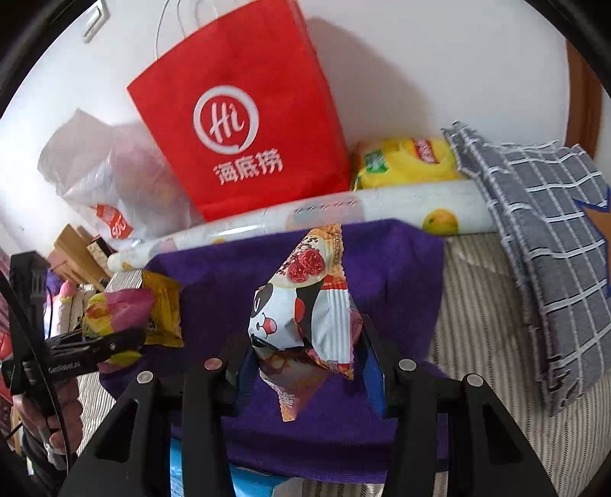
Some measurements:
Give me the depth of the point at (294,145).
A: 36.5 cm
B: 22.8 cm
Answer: B
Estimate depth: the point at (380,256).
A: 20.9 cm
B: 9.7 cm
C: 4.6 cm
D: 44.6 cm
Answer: A
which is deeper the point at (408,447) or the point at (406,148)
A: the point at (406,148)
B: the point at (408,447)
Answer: A
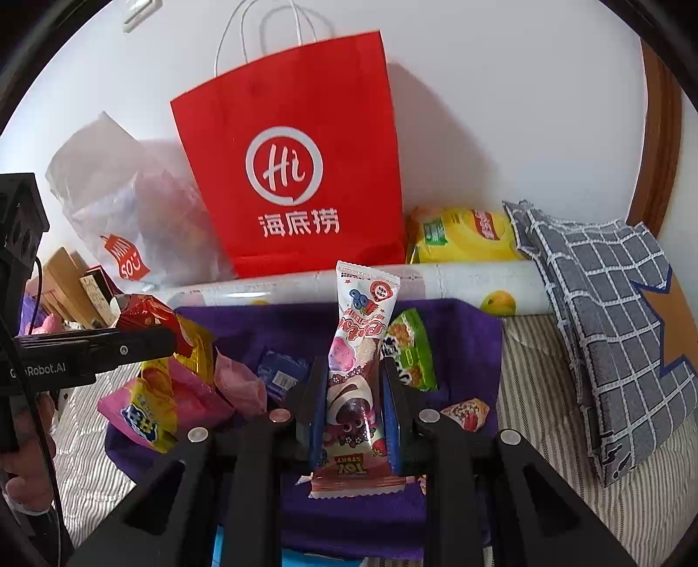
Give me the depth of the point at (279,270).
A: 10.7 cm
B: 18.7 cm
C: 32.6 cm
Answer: C
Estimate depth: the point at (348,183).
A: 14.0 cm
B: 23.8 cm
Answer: B
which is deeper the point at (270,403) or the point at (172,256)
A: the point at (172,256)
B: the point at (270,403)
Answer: A
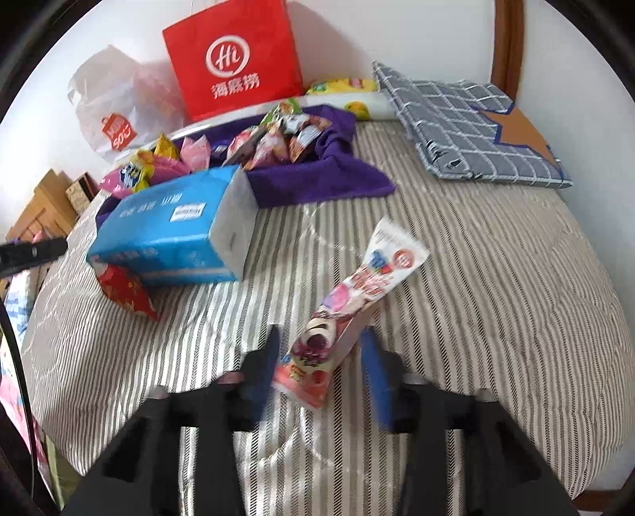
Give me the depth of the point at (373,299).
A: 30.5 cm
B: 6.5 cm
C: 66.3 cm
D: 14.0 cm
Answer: D
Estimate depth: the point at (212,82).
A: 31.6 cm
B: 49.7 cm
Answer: A
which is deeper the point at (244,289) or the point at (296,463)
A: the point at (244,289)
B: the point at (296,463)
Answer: A
